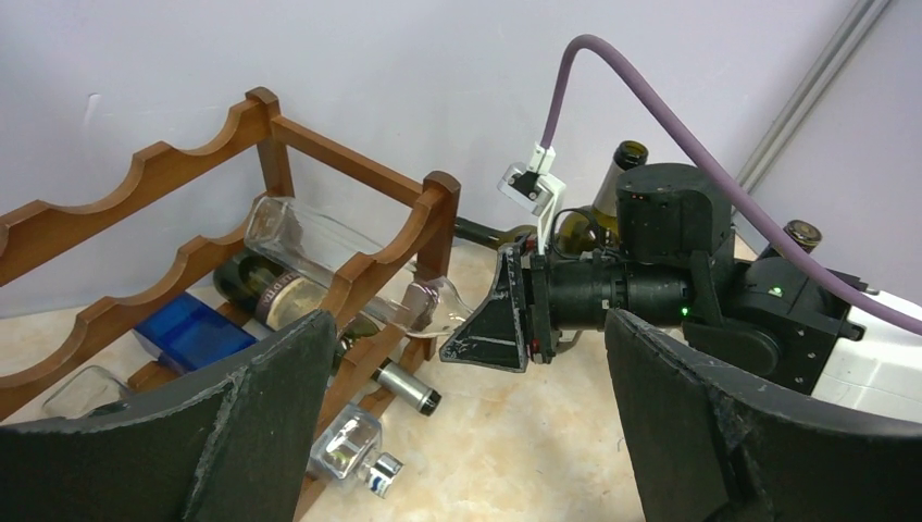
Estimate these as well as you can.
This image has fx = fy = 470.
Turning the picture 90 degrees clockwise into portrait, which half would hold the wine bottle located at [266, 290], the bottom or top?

Top

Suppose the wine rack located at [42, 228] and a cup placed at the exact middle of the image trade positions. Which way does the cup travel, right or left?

Left

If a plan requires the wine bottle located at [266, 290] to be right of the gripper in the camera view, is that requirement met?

No

